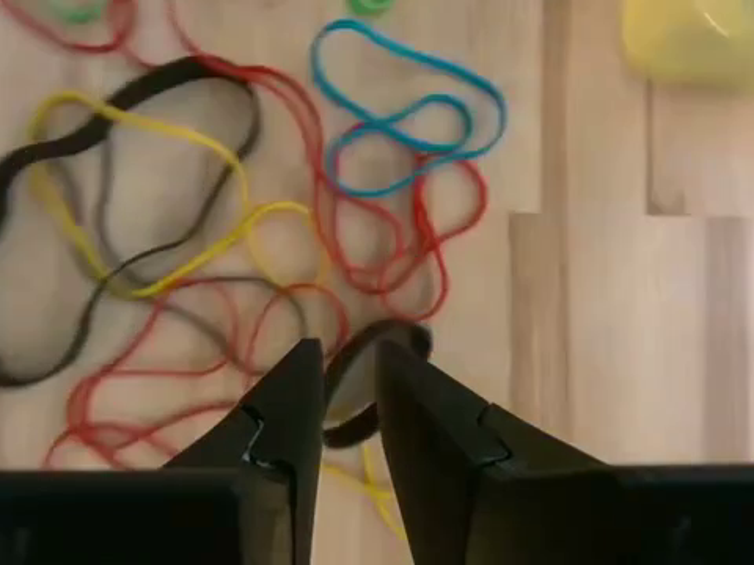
distance gripper fingertips→the yellow bin at (739, 44) (cm)? Leave out the unit.
Answer:
17.6
